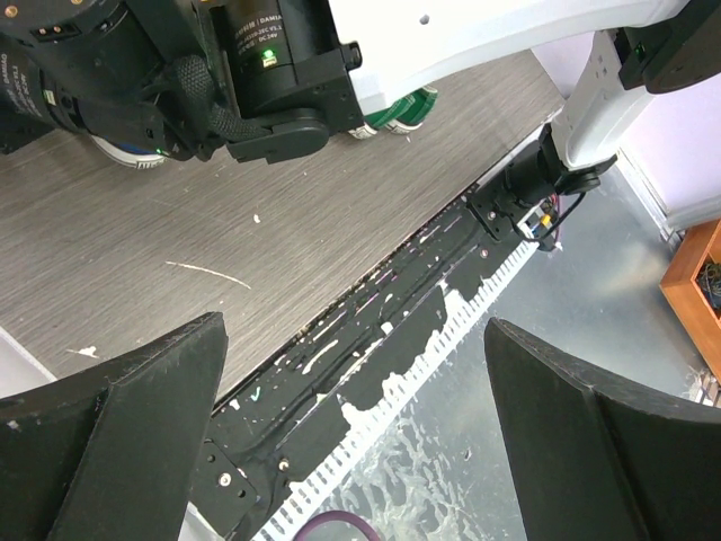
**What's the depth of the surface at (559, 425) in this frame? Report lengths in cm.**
9.6 centimeters

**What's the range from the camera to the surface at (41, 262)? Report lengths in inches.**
13.9 inches

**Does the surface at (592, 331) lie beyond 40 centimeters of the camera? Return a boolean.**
true

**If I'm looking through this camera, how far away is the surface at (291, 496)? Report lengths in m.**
0.395 meters

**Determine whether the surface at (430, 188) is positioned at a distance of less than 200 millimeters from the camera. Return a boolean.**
false

